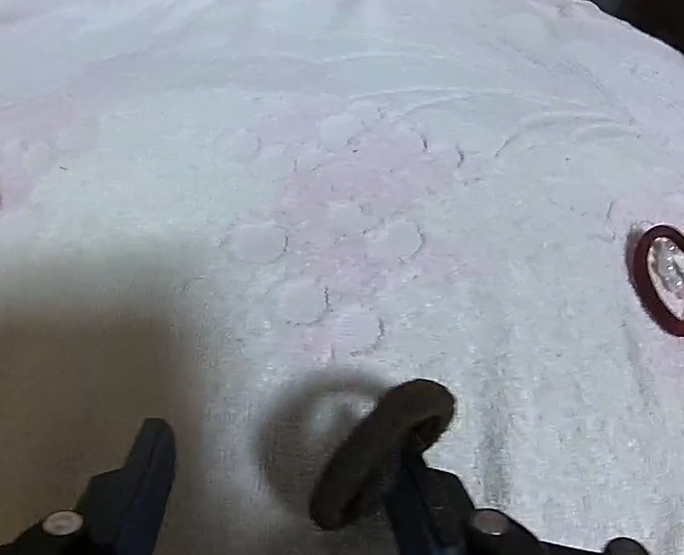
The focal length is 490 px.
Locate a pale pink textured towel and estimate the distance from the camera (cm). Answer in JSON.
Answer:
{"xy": [271, 116], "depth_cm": 21.6}

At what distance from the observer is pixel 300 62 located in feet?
0.832

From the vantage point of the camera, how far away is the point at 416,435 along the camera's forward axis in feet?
0.347

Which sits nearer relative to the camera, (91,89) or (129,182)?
(129,182)

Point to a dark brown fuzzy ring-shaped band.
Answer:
(379, 452)

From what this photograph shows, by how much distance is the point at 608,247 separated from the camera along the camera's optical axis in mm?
194

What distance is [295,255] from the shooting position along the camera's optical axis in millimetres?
169

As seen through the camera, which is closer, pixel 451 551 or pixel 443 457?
pixel 451 551

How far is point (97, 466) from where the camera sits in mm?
115

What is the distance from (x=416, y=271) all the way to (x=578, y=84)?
0.237 meters

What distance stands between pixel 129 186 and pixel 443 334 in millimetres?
132

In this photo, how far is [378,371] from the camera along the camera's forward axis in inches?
5.75

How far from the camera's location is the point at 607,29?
44.6cm

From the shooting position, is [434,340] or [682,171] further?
[682,171]

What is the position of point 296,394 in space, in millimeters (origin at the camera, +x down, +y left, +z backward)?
(34, 13, -138)

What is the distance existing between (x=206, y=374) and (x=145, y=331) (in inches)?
1.00

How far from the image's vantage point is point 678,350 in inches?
6.55

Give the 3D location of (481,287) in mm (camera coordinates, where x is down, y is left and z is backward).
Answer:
(3, -50, -170)

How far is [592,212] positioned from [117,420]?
0.692ft
